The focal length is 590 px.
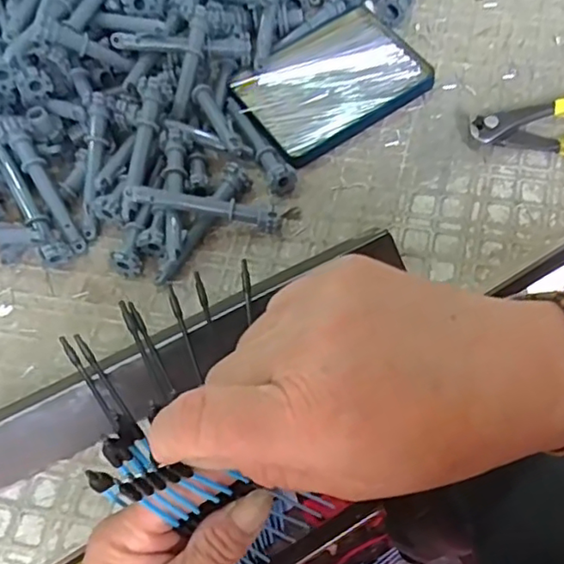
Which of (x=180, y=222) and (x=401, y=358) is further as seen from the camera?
(x=180, y=222)

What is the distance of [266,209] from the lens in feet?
1.297

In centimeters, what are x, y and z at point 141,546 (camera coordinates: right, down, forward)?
(-5.7, 10.8, 23.8)

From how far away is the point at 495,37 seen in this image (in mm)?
462

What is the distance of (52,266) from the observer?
423 millimetres

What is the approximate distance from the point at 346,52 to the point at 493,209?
17.6 cm

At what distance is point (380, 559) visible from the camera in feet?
3.115

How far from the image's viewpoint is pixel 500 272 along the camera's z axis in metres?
0.362

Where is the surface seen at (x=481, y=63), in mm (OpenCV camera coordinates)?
(152, -164, 451)

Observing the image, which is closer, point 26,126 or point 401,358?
point 401,358

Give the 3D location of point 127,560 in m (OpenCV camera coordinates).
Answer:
(-0.062, 0.112, 0.235)

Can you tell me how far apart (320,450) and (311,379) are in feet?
0.065

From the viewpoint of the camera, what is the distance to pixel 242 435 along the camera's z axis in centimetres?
16.3

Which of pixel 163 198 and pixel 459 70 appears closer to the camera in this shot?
pixel 163 198

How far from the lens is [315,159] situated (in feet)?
1.427

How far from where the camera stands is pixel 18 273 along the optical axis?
1.407 ft

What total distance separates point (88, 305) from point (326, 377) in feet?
0.925

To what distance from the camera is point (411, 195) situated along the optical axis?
404 mm

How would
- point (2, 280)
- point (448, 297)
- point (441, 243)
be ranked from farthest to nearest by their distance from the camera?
point (2, 280)
point (441, 243)
point (448, 297)

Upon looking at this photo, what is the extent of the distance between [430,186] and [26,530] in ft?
1.073

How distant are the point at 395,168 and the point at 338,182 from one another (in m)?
0.041

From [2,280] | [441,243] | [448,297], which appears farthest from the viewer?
[2,280]

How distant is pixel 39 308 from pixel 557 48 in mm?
414
